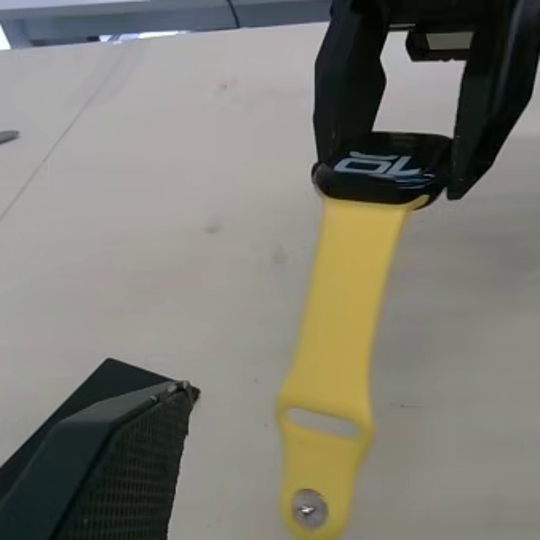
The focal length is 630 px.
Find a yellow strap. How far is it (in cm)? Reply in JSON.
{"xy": [328, 381], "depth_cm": 15.4}
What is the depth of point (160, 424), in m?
0.09
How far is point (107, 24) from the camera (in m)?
0.92
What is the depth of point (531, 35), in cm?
17.3
